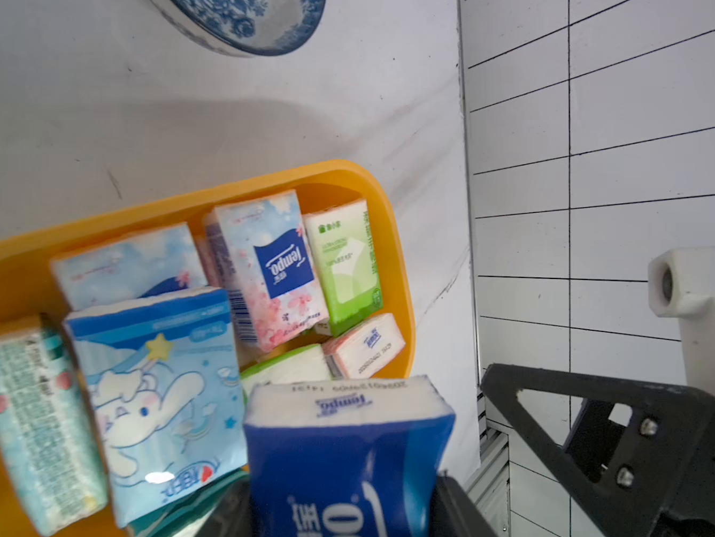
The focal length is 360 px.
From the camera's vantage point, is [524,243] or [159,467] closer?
[159,467]

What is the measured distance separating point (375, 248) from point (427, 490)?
0.185 m

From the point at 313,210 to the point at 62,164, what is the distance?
0.420ft

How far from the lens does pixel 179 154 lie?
0.675 feet

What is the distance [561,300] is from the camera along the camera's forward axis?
0.480 metres

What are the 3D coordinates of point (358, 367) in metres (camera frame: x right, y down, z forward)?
(0.000, 0.056, 0.213)

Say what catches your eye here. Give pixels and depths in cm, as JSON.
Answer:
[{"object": "dark blue packet", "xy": [347, 445], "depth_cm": 7.7}]

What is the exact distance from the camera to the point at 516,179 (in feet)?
1.588

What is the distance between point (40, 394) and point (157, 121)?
0.462ft

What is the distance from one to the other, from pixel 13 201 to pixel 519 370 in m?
0.244

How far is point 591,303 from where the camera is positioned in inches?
18.05

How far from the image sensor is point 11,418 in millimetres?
114

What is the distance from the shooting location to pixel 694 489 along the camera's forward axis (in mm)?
127

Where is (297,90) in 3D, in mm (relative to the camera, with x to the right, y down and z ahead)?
(-44, -121, 266)

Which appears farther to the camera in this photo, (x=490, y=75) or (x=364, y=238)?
(x=490, y=75)

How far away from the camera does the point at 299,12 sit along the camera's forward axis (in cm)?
22.0

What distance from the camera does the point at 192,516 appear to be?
14.5 cm
